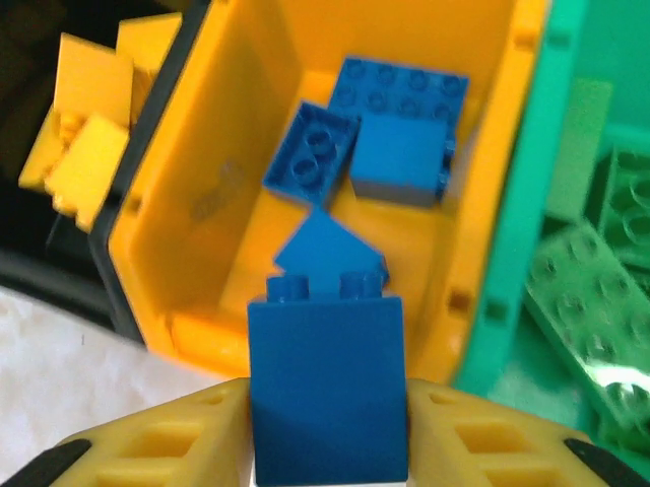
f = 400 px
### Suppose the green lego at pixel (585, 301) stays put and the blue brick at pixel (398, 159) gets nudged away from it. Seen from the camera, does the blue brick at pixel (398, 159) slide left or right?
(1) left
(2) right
(1)

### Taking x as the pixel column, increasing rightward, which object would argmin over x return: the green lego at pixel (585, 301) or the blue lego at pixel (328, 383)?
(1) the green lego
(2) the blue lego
(2)

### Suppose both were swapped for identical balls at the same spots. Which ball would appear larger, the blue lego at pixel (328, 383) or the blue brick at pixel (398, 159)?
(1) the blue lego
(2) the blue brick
(1)

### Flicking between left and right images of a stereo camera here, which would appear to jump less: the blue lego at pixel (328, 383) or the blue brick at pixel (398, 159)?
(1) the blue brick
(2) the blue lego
(1)

